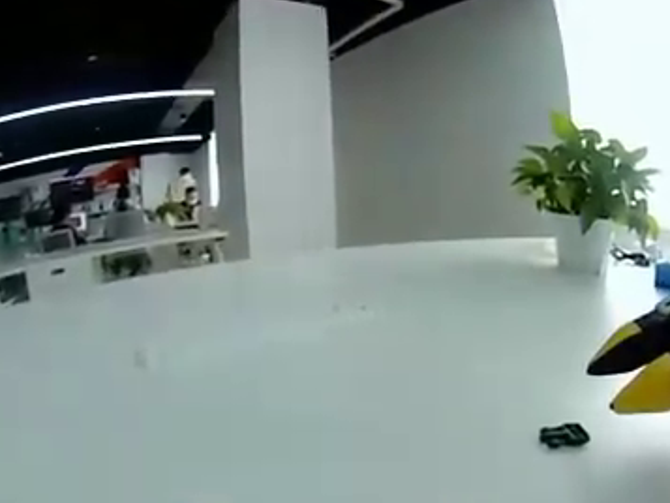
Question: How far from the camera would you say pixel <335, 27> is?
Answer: 332 cm

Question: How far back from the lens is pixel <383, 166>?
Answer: 338 cm

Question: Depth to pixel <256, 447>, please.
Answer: 21 cm

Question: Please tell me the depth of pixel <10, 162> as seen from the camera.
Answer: 420 cm

